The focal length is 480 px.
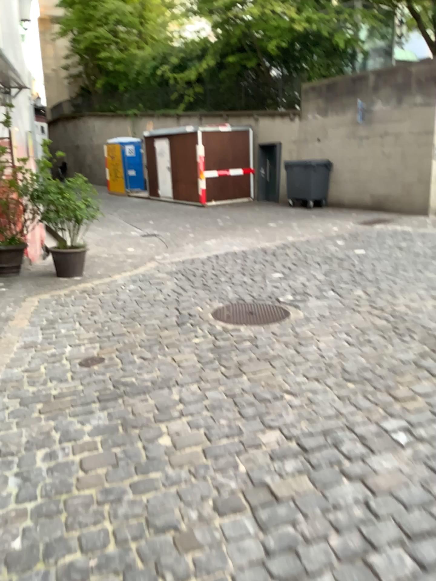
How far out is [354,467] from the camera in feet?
7.21

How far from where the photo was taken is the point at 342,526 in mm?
1855

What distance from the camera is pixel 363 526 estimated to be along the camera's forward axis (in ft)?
6.08

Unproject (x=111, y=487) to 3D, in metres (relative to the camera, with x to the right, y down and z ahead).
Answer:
(-0.48, 0.88, 2.10)

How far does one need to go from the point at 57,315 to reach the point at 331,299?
107 inches

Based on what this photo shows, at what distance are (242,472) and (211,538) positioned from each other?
1.34ft

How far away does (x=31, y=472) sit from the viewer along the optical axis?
2.22 metres

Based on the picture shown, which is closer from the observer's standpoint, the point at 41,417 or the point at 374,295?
the point at 41,417

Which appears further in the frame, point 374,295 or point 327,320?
point 374,295

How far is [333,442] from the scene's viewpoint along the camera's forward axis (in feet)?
7.83

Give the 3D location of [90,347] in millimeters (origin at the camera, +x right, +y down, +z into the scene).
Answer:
(-1009, 461, 3756)

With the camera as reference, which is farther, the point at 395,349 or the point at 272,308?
the point at 272,308

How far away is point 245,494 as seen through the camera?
2043 millimetres

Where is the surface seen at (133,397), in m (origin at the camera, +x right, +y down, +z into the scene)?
(-0.52, 0.66, 2.90)

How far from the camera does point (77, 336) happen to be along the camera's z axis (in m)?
4.03

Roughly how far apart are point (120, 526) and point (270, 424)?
3.19 ft

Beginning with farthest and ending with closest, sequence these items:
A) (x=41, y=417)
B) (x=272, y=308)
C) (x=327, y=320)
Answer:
(x=272, y=308) > (x=327, y=320) > (x=41, y=417)

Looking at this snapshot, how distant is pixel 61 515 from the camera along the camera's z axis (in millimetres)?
1950

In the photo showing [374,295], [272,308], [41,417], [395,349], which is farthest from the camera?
[374,295]

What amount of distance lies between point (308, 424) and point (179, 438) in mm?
693

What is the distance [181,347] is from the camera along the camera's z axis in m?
3.68

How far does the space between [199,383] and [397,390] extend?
122cm

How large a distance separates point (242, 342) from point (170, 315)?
100 cm
